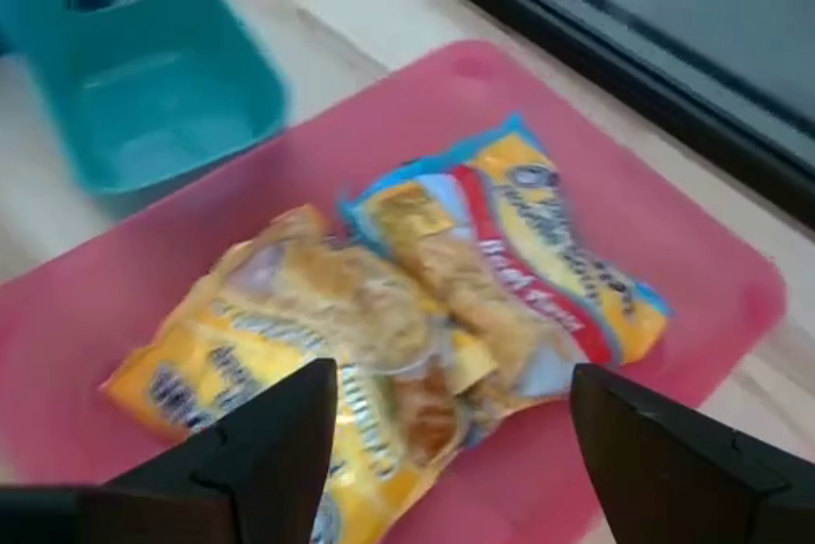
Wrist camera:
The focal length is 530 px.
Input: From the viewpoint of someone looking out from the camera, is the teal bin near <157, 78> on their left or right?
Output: Left.
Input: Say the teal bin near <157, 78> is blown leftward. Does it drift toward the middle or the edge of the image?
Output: The edge.
